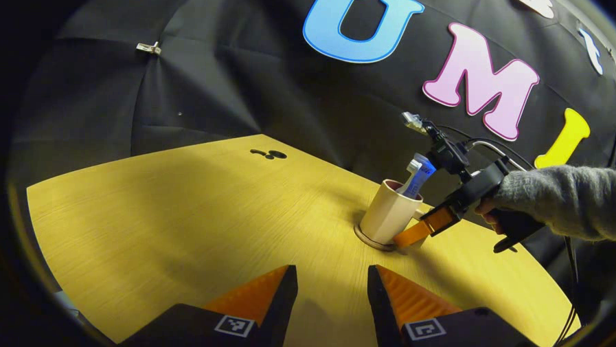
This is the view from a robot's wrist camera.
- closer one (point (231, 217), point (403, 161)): point (231, 217)
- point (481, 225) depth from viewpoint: 0.628 metres
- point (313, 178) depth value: 0.559 metres
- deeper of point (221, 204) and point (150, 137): point (150, 137)
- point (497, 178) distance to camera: 0.207 metres
